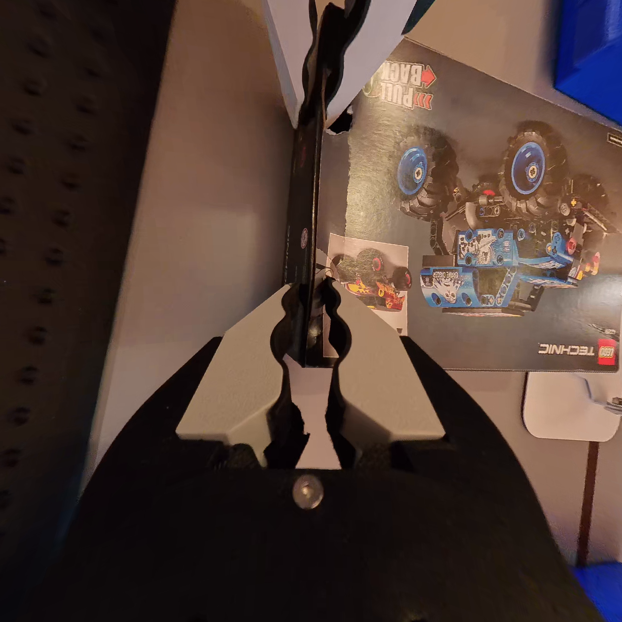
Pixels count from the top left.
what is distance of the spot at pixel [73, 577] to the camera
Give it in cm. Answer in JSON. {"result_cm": 4.2}
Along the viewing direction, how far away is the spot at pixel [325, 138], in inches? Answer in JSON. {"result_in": 5.6}
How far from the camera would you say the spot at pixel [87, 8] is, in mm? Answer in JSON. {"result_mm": 146}
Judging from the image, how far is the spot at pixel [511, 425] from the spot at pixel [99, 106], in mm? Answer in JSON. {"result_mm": 426}
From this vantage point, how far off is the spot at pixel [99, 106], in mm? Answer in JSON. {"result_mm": 150}
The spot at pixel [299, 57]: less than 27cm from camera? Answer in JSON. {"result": true}
